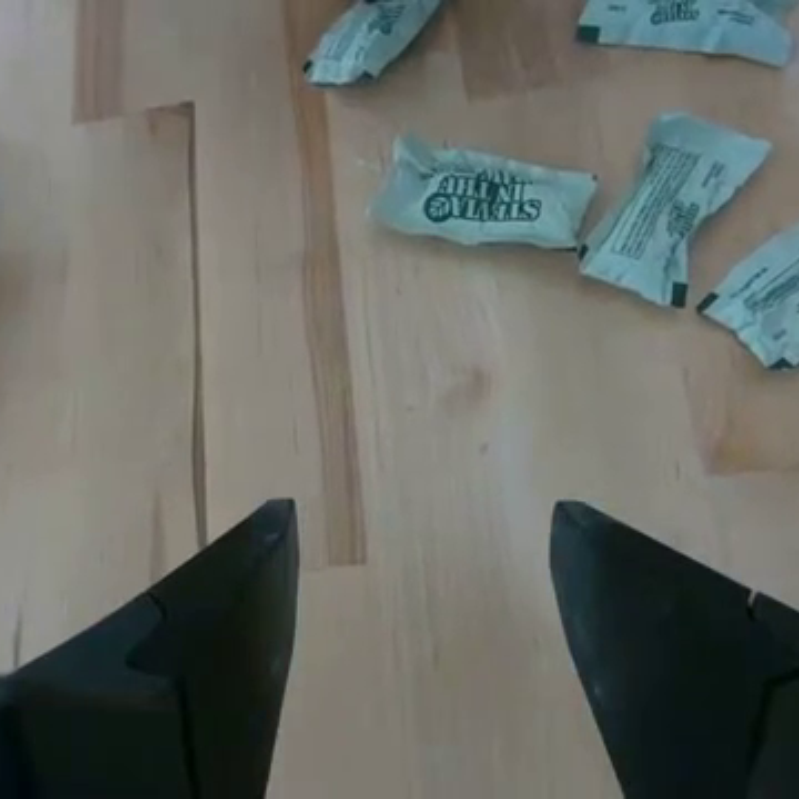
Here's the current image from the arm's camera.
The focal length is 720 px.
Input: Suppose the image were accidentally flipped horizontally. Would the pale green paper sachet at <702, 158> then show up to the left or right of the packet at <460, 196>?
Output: left
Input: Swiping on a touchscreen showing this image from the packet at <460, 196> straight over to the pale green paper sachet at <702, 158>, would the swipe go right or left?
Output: right
